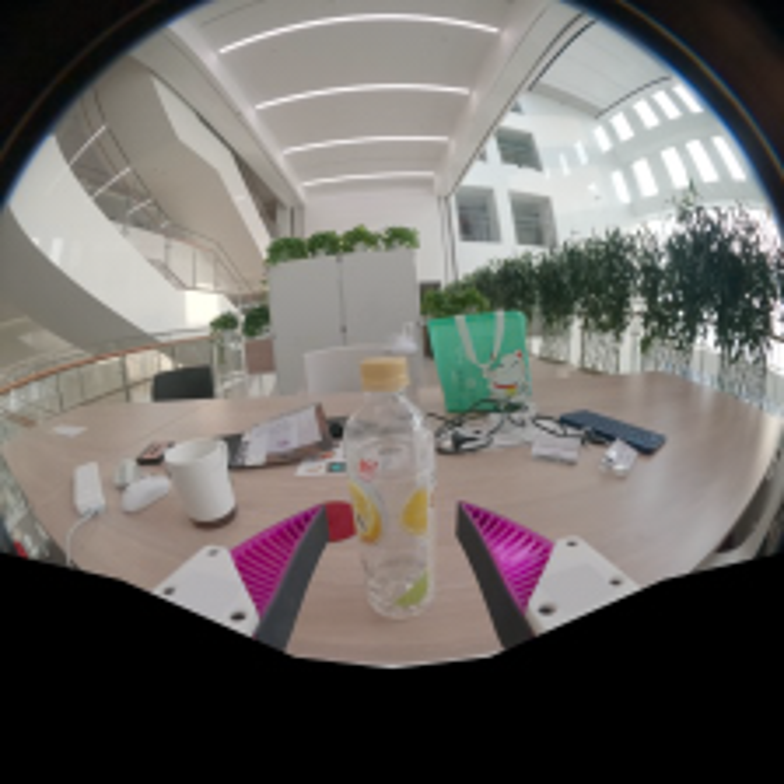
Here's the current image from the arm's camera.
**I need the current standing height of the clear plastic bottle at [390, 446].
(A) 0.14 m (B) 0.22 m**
B

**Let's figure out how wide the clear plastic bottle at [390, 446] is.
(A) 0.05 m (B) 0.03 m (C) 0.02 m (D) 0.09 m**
A

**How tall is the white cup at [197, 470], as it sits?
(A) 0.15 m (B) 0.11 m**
B

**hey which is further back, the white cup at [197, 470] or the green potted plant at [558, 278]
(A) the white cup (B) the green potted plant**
B

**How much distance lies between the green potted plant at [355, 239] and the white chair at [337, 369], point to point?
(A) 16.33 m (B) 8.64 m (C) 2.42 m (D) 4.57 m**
C

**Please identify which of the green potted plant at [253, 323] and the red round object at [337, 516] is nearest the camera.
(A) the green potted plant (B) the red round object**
B

